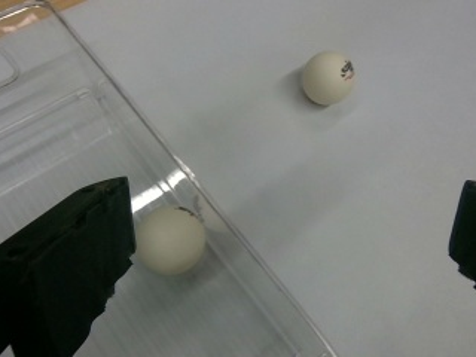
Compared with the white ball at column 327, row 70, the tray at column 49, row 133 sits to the left in the photo.
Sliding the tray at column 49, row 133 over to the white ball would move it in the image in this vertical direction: up.
